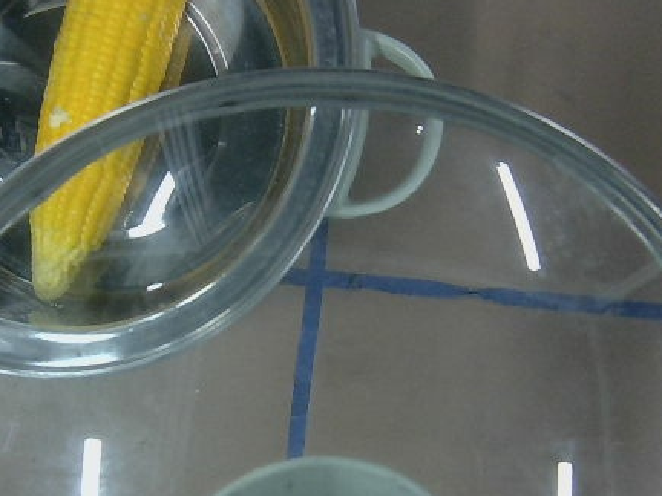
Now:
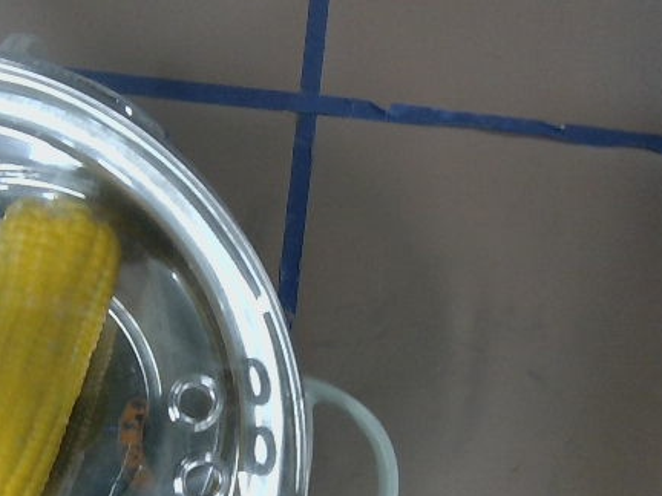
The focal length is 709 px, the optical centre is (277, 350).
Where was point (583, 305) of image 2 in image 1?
[614, 27]
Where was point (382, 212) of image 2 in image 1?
out of view
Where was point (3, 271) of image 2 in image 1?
out of view
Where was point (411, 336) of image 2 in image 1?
[454, 56]
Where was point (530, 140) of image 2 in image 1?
out of view
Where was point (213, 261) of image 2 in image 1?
out of view
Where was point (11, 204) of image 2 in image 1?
out of view
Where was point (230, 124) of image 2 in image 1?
out of view
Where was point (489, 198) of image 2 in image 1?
out of view
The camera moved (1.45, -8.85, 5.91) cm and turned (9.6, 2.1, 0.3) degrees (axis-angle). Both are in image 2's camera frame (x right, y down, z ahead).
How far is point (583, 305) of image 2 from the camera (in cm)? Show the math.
In image 1: (614, 27)
Lens distortion: small
With the camera's turn undone = (614, 27) rotated by (-9.6, -2.1, -0.3) degrees = (563, 164)
Disparity in y = 164 - 305 = -141 px
Pixels from centre = 164 - 350 = -186 px
Depth = (focal length * move down - pixels from centre * move ahead) / disparity = (709 * (-8.85) - (-186) * 5.91) / (-141) = (-6274.65 - (-1099.26)) / (-141) = -5175.39 / (-141) = 36.7 cm
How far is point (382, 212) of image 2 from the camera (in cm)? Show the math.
In image 1: out of view, so can't triangulate
Estimated depth ≈ 35.6 cm
